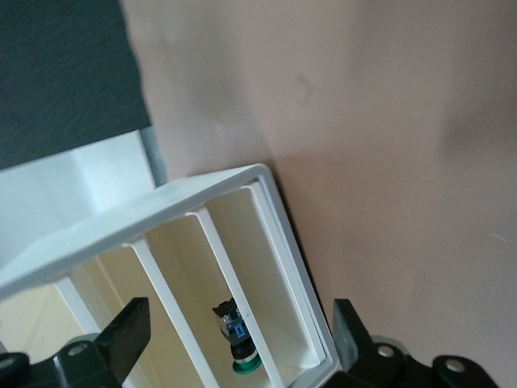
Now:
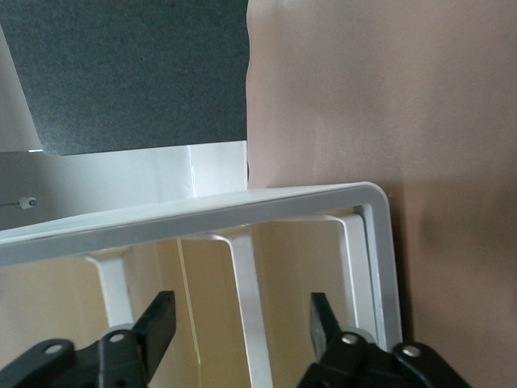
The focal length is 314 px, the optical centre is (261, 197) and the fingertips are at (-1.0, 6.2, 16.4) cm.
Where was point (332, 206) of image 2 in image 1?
[241, 181]
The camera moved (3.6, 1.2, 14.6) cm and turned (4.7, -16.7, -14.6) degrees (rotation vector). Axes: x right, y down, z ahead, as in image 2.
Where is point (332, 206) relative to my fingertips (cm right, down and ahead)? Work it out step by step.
In image 1: (241, 181)
Lens distortion: small
Without the rotation = (241, 181) rotated by (-4.7, 16.7, 14.6) degrees = (334, 214)
Parallax in y = 214 - 206 = 8 px, too small to triangulate
Depth: about 17.4 cm
Right of the camera = (x - centre x) * depth / focal length = (332 - 261) * 17.4 / 314 = 3.9 cm
Down from the camera = (y - centre y) * depth / focal length = (206 - 197) * 17.4 / 314 = 0.5 cm
From the fingertips = (right, down, depth) - fingertips = (3.9, 0.5, 17.4) - (-1.0, 6.2, 16.4) = (4.9, -5.7, 1.0) cm
Between the fingers? no
